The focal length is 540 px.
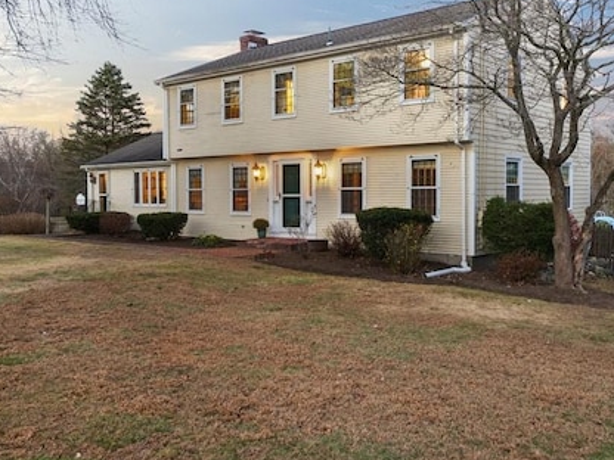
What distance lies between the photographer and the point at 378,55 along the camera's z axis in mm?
11886

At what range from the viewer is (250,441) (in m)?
3.47

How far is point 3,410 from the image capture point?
3935mm

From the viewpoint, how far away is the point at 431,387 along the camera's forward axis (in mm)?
4478

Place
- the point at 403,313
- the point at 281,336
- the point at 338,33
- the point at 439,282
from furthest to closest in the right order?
1. the point at 338,33
2. the point at 439,282
3. the point at 403,313
4. the point at 281,336

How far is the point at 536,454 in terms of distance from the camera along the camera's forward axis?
3.34 meters

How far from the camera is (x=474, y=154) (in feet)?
39.1

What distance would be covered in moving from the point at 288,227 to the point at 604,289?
8389 millimetres

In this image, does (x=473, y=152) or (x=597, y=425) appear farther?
(x=473, y=152)

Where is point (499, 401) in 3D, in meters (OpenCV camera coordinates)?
(1.49, 1.32, 4.17)

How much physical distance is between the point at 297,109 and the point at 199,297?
7.87 meters

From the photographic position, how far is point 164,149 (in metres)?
18.5

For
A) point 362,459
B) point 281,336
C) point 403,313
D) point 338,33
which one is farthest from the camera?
point 338,33

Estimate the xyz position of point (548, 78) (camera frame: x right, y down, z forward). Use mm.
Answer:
(4055, -2541, 8741)

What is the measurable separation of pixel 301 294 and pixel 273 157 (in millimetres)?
7717

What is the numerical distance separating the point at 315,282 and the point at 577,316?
4424 millimetres

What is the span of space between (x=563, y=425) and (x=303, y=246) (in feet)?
33.6

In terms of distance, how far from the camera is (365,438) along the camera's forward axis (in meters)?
3.53

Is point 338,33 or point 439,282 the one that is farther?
point 338,33

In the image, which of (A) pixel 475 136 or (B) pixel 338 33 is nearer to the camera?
(A) pixel 475 136

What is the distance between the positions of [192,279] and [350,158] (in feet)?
19.5

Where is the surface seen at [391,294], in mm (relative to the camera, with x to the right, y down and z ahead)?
(1412, 1054, 8913)

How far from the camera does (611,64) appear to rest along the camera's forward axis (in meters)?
8.48
